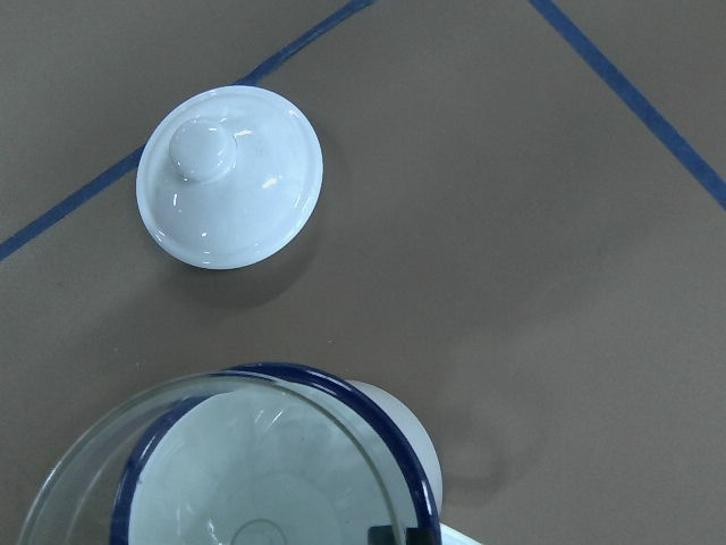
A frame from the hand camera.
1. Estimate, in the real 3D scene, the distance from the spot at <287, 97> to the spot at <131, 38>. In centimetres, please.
Around 11.8 centimetres
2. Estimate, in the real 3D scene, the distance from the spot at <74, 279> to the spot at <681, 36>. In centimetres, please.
Around 36.9 centimetres
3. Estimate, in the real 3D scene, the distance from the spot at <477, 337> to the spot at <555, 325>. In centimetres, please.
Around 3.9 centimetres
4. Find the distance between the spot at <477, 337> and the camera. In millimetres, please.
Around 270 millimetres
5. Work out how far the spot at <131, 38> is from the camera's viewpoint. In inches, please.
Around 13.4 inches
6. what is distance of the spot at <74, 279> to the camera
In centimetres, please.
Around 31.0 centimetres
